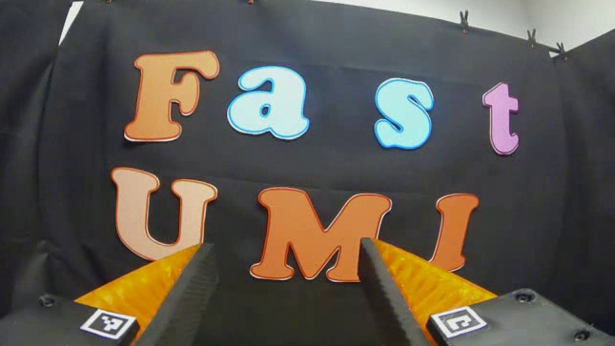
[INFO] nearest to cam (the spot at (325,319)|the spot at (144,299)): the spot at (144,299)
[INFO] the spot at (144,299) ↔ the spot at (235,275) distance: 74.6 cm
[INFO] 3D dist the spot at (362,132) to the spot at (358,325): 65.1 cm
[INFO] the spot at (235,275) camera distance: 77.8 cm
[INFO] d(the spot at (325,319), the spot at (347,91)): 73.9 cm
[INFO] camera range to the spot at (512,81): 84.1 cm
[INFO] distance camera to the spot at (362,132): 78.0 cm
